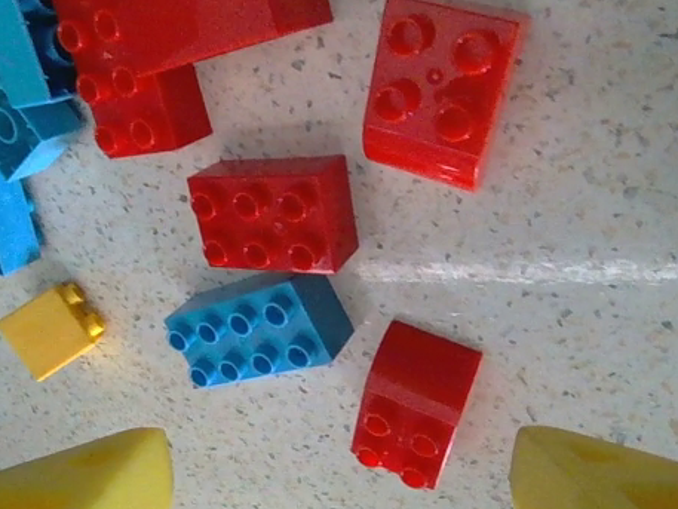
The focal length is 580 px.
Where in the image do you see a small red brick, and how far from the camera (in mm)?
(417,399), 182 mm

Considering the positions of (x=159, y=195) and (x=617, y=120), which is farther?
(x=159, y=195)

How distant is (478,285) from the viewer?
7.03 inches

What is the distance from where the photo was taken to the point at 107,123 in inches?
7.24

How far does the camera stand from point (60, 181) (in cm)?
23.7

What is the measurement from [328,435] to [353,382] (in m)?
0.033

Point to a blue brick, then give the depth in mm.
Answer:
(255, 328), 199 mm

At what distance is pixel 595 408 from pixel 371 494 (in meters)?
0.103

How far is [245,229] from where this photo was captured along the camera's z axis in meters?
0.179

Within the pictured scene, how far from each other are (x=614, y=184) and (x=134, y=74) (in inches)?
5.40

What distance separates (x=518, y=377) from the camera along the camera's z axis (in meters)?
0.187

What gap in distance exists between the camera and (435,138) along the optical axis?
14.3 cm

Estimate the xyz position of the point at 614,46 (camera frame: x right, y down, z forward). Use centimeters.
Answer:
(6.5, -4.9, 13.6)

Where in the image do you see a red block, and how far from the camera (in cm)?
(273, 212), 17.3 cm

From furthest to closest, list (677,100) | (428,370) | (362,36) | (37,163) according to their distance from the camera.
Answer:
(37,163), (428,370), (362,36), (677,100)

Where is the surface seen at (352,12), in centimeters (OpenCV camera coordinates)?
(0.4, -6.7, 15.8)

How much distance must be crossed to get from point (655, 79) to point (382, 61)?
64 millimetres

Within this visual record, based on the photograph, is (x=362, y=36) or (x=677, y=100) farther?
(x=362, y=36)

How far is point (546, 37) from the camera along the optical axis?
0.463 ft

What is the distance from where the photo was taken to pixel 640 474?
73mm
